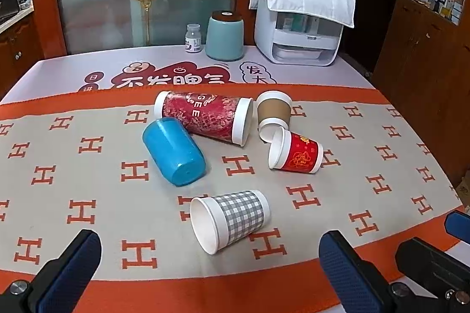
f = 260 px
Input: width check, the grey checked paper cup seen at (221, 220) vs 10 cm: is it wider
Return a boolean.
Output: false
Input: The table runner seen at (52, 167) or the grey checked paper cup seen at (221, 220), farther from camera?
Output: the table runner
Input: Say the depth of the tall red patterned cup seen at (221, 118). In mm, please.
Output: 427 mm
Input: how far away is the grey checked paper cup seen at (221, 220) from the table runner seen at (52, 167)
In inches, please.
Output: 13.0 in
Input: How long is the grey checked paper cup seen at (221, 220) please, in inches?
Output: 4.1 in
